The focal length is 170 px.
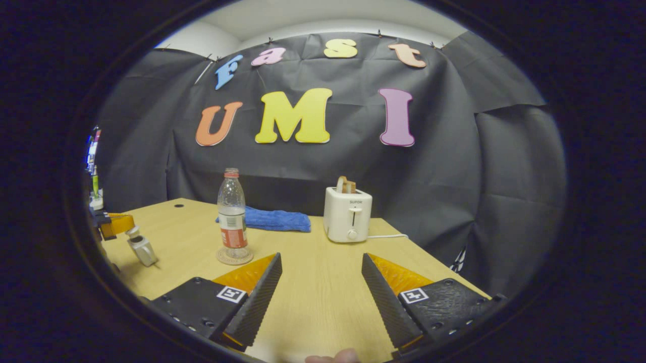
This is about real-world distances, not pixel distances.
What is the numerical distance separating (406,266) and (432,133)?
614 millimetres

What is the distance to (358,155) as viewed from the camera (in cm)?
65.8

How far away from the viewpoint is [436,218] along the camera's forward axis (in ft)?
1.903

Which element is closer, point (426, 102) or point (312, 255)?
point (312, 255)

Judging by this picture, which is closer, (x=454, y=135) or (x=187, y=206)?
(x=454, y=135)

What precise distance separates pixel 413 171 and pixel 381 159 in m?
0.153

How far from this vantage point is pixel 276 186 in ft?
2.338

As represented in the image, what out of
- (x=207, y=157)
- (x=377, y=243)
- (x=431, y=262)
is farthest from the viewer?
(x=207, y=157)

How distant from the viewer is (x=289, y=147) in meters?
0.699

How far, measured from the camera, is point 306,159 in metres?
0.693

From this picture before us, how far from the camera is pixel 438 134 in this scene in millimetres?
553

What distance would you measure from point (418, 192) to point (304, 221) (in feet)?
1.624

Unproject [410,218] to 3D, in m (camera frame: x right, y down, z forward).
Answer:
(0.378, 0.165, 0.620)

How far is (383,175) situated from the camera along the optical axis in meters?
0.650

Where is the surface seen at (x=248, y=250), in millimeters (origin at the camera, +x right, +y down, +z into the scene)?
(-189, 185, 342)

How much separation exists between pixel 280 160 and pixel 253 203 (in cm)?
27.8

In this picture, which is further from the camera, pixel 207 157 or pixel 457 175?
pixel 207 157

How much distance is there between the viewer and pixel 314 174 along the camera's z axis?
2.271ft

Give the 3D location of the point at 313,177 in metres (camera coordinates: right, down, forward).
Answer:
(-0.045, -0.040, 0.693)

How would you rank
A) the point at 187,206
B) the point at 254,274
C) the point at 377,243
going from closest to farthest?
the point at 254,274 → the point at 377,243 → the point at 187,206

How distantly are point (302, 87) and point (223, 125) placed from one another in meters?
0.499

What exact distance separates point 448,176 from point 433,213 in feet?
0.659

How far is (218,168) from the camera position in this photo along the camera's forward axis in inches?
28.87
